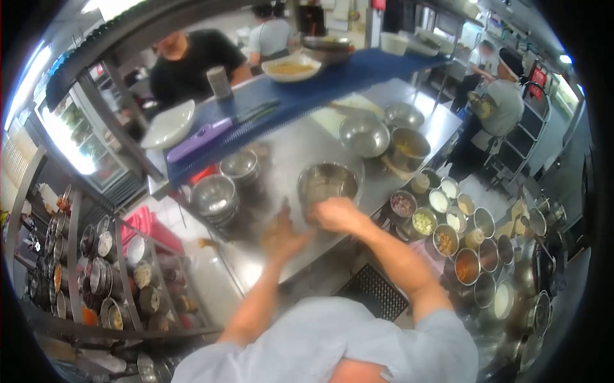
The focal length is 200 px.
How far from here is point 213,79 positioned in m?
0.414

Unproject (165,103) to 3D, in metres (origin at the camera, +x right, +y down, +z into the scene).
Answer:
(-0.585, -0.400, 0.655)

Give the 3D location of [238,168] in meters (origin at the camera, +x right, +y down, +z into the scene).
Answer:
(-0.243, -0.103, 0.776)

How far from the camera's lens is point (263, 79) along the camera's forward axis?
1.667 ft

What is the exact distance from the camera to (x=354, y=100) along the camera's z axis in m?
1.022

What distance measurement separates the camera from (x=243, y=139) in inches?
16.22

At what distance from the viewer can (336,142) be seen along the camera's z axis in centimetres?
85.8

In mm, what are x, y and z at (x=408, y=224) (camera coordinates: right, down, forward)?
(462, 130, 721)

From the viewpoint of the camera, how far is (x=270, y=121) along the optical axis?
0.426m

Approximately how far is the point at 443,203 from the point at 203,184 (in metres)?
0.973

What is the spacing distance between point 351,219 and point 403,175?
1.796ft

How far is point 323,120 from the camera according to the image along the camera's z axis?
2.776 ft

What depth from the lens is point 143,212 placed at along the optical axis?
107.4cm

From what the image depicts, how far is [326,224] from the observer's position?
0.409m

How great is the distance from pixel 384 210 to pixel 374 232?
45.3 centimetres

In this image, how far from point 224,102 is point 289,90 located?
0.585 ft

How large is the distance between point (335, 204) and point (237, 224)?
512 millimetres
